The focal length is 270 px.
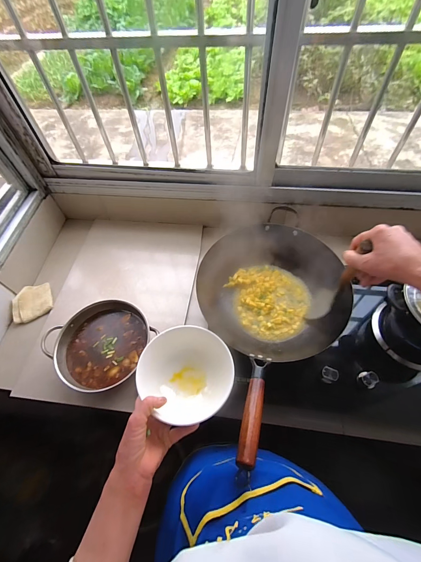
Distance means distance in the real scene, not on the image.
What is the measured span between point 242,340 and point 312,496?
0.334 metres

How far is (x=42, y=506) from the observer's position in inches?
37.65

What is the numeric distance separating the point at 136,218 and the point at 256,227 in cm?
50.3

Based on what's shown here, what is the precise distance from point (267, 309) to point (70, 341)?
51.1 cm

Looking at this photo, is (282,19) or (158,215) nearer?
(282,19)

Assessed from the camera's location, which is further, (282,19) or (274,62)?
(274,62)

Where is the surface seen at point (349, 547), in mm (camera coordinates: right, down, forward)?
(120, 228, 223)

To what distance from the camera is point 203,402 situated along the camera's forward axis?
40.5 centimetres

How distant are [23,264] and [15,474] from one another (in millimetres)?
803

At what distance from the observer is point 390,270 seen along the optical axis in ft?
1.125

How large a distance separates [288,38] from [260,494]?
0.778 metres

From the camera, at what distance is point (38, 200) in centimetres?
85.4

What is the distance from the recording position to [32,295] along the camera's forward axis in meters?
0.779

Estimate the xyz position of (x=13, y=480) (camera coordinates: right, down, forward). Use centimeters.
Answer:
(-71.6, 72.5, 96.2)

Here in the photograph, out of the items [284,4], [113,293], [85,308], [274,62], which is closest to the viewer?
[284,4]

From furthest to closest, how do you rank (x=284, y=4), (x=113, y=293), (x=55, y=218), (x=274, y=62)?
(x=55, y=218)
(x=113, y=293)
(x=274, y=62)
(x=284, y=4)

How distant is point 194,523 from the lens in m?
0.390

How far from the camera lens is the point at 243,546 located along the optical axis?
0.792ft

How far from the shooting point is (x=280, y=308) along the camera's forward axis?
717 millimetres

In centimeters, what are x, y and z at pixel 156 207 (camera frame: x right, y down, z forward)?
(-18.9, -26.0, 96.0)

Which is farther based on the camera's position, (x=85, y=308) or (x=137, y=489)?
(x=85, y=308)

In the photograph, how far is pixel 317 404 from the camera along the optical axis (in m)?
0.899

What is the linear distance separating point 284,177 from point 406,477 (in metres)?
0.723
